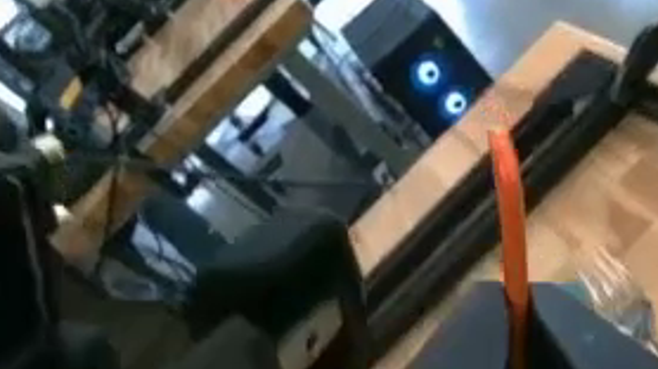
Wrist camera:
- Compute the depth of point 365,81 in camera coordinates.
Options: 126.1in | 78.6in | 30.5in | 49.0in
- 78.6in
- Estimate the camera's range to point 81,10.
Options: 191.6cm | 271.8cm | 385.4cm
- 191.6cm
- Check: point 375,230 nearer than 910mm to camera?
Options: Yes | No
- Yes
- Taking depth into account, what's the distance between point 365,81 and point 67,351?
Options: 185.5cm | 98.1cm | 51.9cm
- 185.5cm
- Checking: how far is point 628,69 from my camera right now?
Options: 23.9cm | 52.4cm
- 52.4cm
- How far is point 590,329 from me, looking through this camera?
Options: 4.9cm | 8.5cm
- 8.5cm
